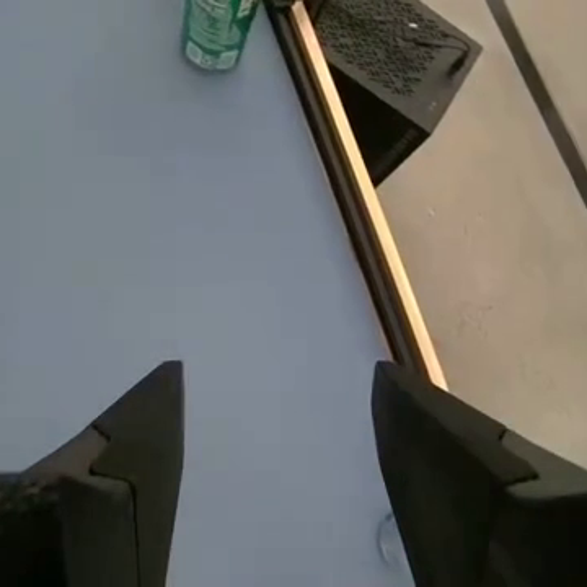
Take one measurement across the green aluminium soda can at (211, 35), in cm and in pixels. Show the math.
True span ≈ 6.0 cm
Endpoints: (183, 35), (245, 35)
Apparent span = 245 − 183 = 62 px
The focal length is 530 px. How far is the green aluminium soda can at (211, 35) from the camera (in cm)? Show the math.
Distance from the camera = focal length × true span ÷ apparent span = 530 × 6.0 ÷ 62 = 51.3 cm
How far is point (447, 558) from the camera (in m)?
0.075
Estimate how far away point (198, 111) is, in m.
0.525
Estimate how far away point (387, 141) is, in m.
1.011
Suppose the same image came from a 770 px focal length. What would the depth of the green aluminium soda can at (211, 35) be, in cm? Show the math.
Distance from the camera = focal length × true span ÷ apparent span = 770 × 6.0 ÷ 62 = 74.5 cm
